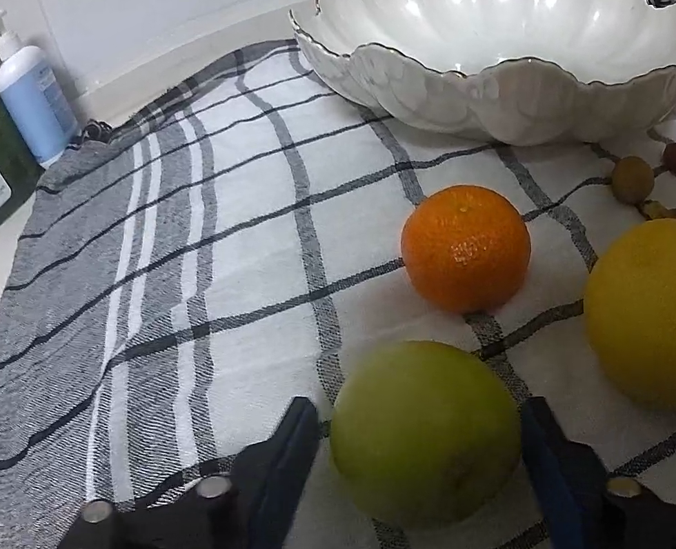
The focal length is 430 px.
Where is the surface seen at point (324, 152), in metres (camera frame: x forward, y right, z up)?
(0.241, -0.009, 0.071)

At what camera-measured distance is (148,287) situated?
0.659ft

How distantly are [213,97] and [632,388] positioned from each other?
1.238 ft

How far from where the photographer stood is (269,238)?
0.660ft

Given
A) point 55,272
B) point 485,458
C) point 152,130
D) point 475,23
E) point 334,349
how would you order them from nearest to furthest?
point 485,458, point 334,349, point 55,272, point 475,23, point 152,130

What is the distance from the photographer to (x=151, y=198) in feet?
0.850

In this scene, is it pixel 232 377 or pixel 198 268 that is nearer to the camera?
pixel 232 377

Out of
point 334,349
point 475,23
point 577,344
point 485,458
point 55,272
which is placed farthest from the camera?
point 475,23

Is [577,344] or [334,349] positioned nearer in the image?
[577,344]

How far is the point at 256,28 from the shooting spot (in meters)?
0.405

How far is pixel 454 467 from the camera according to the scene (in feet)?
0.276

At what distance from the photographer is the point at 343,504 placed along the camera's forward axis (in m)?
0.115

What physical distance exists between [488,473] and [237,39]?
0.466 m

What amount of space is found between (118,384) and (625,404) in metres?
0.192

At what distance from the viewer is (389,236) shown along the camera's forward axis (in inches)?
7.22

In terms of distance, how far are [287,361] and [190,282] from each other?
72 millimetres

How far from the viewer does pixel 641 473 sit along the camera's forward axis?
0.307 ft

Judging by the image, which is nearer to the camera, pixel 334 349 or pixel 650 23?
pixel 334 349

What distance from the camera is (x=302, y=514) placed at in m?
0.116

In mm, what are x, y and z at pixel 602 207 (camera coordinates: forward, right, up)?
(164, 118, 32)

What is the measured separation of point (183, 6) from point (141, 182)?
9.54 inches

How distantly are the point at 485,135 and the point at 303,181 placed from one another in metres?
0.099

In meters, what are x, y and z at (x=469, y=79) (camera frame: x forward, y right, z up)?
(0.148, 0.049, 0.078)
